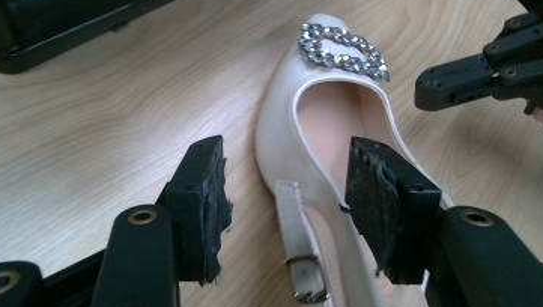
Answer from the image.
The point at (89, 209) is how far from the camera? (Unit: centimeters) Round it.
15

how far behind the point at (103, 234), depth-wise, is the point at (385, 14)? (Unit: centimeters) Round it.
15

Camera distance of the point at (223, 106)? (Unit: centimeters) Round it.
20

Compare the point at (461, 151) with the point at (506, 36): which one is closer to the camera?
point at (506, 36)

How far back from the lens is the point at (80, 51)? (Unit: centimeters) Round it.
18

